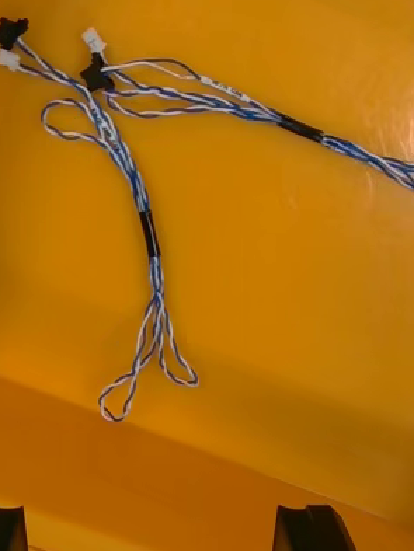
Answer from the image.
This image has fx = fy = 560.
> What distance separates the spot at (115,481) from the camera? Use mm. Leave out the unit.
224
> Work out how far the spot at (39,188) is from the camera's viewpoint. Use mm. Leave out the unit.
217
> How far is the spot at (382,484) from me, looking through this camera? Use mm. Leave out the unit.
279
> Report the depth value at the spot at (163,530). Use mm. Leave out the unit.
213
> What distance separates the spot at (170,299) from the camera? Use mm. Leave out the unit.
238
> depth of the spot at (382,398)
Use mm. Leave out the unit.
263
